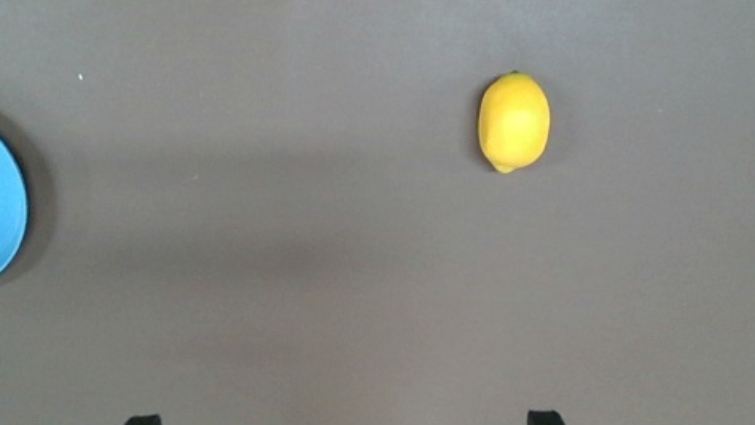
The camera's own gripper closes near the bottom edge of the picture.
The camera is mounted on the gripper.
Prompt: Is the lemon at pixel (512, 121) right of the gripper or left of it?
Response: right

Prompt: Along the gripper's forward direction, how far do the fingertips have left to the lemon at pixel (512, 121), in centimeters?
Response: about 37.5 cm

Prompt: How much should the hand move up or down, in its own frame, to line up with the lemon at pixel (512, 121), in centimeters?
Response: 8.4 cm up

